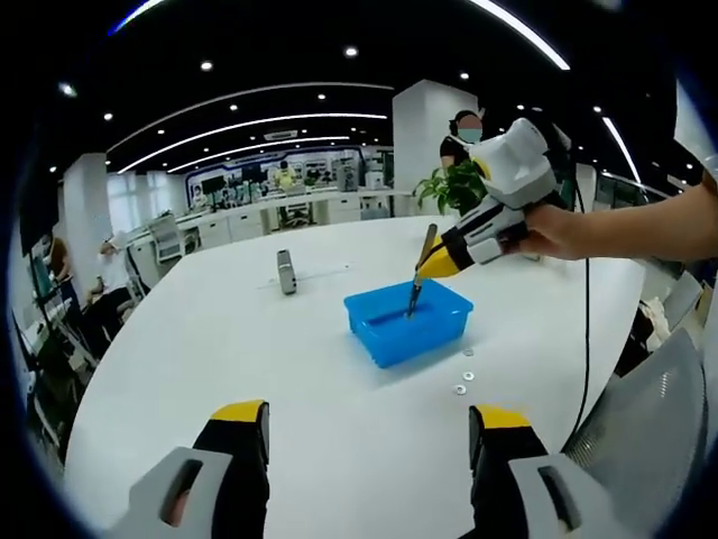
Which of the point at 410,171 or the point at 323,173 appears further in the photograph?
the point at 323,173

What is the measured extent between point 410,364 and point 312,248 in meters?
0.577

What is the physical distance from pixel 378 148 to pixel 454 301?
5.654m

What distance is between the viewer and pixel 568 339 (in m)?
0.317

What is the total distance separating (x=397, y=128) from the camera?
323.8 cm

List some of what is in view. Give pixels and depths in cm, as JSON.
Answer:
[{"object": "tweezers", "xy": [415, 292], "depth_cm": 28.0}, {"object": "container", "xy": [403, 336], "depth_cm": 28.7}]

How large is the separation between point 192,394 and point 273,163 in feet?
18.547

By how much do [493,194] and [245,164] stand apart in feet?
19.416

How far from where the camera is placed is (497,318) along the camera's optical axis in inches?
15.50

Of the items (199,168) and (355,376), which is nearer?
(355,376)

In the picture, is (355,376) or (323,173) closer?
(355,376)

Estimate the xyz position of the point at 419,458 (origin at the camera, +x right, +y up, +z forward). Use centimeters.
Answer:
(4.6, -16.7, 18.8)

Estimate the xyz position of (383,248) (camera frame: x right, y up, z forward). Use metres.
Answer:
(0.033, 0.131, 0.745)

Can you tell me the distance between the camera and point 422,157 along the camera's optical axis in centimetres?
289.0

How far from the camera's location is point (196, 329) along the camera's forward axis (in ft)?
1.222

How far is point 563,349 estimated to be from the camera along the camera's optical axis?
298 millimetres

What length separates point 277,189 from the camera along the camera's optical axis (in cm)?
429.2

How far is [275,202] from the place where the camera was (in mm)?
2520
